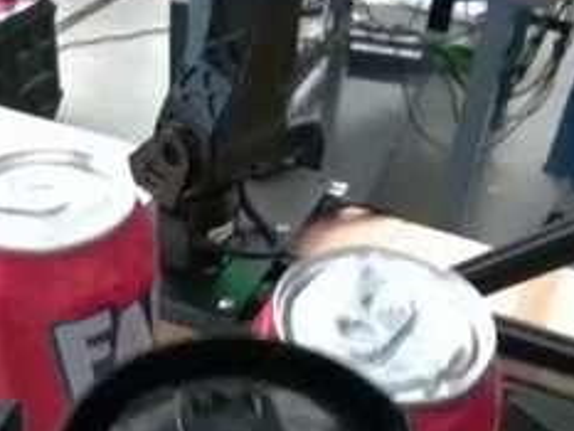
[request] Is pixel column 420, row 323 further away from the camera than pixel column 432, row 84? Return JSON.
[reply] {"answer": false}
[request] What depth would a depth sensor at the camera report for pixel column 538, row 195 (millimetres)? Return JSON.
[reply] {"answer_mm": 2272}
[request] Judging from the image, how far is pixel column 129, row 217 from pixel column 432, row 84 (millimetres)? Return JSON.
[reply] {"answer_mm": 2434}
[request] Report the depth value at pixel column 452, row 274. Give it in millimetres. Return JSON.
[reply] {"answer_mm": 207}
[request] Estimate depth: pixel column 429, row 346. Give it in millimetres. Return JSON.
[reply] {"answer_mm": 184}
[request] what depth is pixel column 129, row 217 at
Give it in millimetres. Return JSON.
[reply] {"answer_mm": 221}
[request] If you measured straight from pixel column 343, row 146 to pixel column 538, row 195 with a ruler, what would you get (millimetres)? Return JSON.
[reply] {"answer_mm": 543}
[request] I'd like the distance from the camera to pixel column 343, row 146. Give it in millimetres. Return JSON.
[reply] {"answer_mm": 2281}
